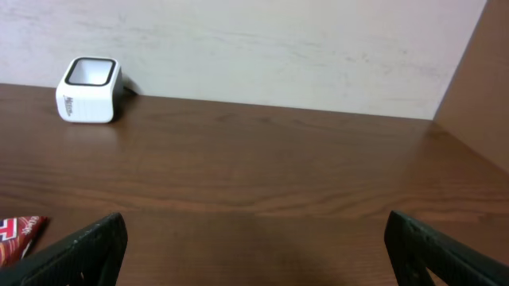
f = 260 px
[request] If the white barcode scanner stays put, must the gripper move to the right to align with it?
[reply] no
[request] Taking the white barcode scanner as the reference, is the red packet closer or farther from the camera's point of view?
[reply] closer
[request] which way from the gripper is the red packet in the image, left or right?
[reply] left
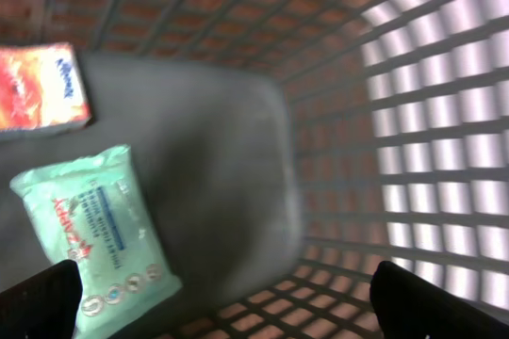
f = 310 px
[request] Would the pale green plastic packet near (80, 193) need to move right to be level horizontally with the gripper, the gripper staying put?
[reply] yes
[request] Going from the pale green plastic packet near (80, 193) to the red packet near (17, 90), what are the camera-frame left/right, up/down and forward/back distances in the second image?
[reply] 30 mm to the left, then 66 mm up, then 21 mm back
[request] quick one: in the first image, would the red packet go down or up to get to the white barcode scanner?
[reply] up
